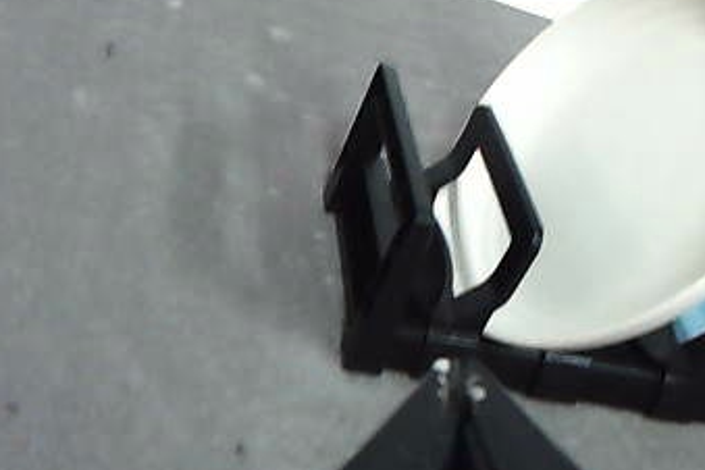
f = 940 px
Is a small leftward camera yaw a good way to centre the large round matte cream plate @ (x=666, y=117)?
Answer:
No
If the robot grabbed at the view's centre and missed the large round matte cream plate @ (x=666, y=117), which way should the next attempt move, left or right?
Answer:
Right
